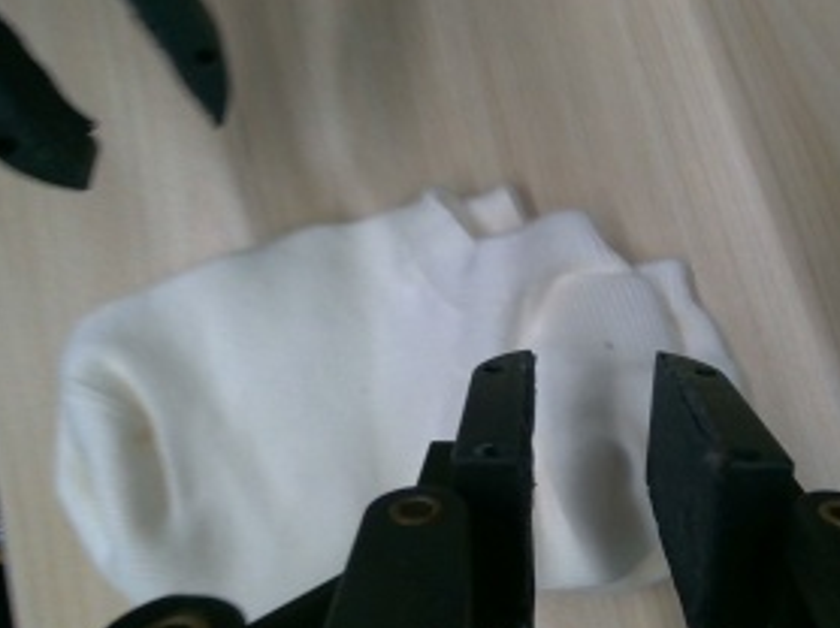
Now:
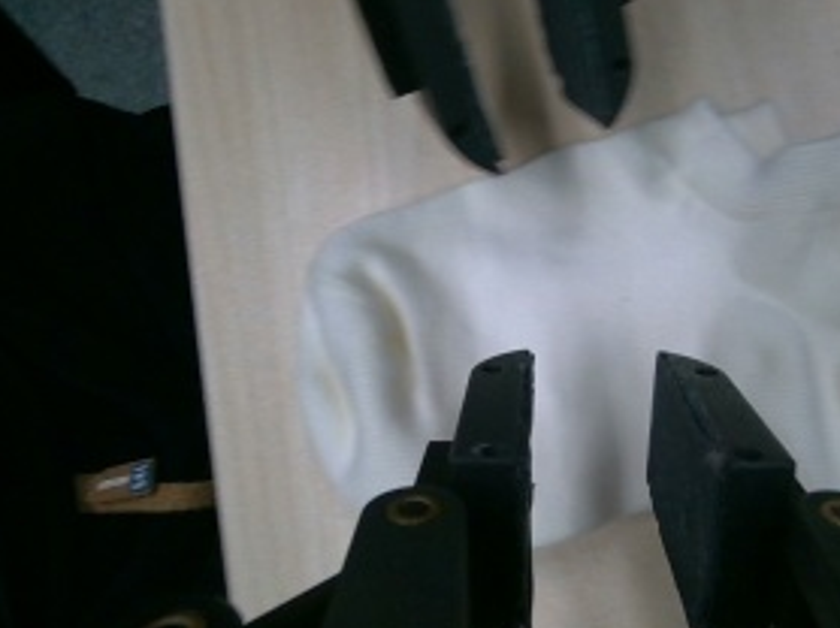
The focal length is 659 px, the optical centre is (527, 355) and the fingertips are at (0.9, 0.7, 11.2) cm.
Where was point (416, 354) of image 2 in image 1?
[165, 452]
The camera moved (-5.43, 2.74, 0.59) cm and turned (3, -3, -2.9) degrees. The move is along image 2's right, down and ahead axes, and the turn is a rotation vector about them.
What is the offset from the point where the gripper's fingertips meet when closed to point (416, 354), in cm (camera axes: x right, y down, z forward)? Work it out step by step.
In image 1: (165, 452)
Lens distortion: small
Without the rotation = (165, 452) rotated by (-3, 3, 2.9) degrees = (201, 467)
Shift in x = 201 - 416 = -215 px
Pixels from centre = 201 - 527 = -326 px
Depth = (focal length * move right - pixels from centre * move ahead) / shift = (659 * (-5.43) - (-326) * 0.59) / (-215) = (-3578.37 - (-192.34)) / (-215) = -3386.03 / (-215) = 15.7 cm
Right of the camera = (x - centre x) * depth / focal length = (416 - 527) * 15.7 / 659 = -2.6 cm
Down from the camera = (y - centre y) * depth / focal length = (354 - 355) * 15.7 / 659 = 0.0 cm
From the fingertips = (right, down, depth) - fingertips = (-2.6, 0.0, 15.7) - (0.9, 0.7, 11.2) = (-3.5, -0.7, 4.5) cm
Between the fingers? no
